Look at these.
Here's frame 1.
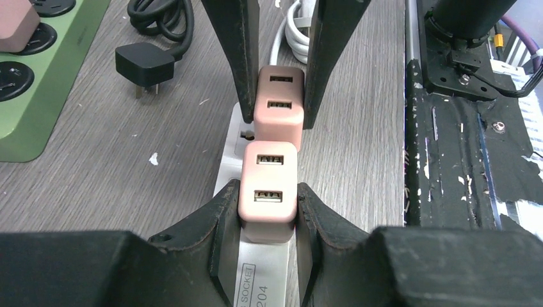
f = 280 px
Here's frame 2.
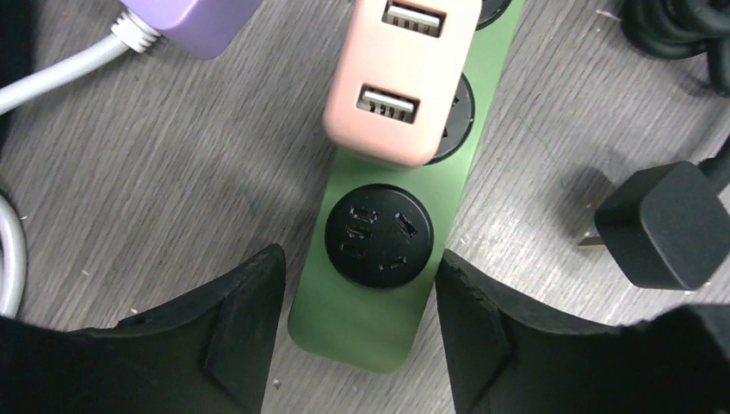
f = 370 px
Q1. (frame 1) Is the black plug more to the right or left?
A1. left

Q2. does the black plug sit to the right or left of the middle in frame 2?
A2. right

